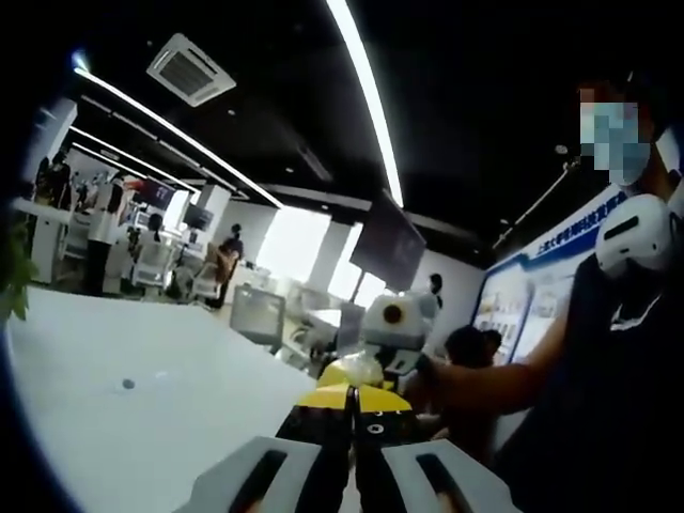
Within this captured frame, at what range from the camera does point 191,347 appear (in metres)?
0.654

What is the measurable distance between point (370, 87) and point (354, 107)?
1010 mm

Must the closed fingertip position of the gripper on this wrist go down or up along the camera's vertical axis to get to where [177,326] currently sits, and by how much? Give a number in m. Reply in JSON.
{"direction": "down", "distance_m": 0.155}

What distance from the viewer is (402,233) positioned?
1.092m

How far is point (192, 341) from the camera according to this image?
0.703 meters

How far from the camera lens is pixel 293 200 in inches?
205.65

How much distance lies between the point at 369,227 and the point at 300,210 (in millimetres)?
4950

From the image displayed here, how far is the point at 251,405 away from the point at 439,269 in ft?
14.414

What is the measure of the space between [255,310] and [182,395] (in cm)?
109.4

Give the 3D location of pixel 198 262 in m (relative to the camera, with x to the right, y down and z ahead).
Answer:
(-2.316, -0.241, 2.790)

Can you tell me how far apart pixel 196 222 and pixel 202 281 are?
1034mm

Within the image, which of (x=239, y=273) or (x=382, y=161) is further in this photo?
(x=239, y=273)

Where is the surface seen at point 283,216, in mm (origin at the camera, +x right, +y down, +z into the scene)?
(-1792, -1589, 5454)

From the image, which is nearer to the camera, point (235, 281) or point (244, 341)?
point (244, 341)

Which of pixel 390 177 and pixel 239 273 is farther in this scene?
pixel 239 273

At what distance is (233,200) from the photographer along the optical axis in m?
5.844

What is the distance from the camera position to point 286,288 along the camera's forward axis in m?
4.698

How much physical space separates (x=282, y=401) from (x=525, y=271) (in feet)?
9.379

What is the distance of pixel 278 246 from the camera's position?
530.2cm

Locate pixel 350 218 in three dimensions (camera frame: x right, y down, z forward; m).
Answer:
(-0.087, -1.375, 5.080)

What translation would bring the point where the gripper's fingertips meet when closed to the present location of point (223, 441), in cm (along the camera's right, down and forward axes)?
(-28.6, 31.3, 21.7)

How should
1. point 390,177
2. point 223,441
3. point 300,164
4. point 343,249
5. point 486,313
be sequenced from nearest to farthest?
point 223,441, point 390,177, point 486,313, point 300,164, point 343,249

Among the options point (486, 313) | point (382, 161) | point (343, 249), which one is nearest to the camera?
point (382, 161)

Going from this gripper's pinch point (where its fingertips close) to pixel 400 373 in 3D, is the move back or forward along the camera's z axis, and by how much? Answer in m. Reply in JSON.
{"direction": "forward", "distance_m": 0.122}

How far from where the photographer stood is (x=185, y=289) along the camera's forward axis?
270.5 centimetres

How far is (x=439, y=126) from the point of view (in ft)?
5.811

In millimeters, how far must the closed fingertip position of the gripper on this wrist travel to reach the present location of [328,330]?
2188
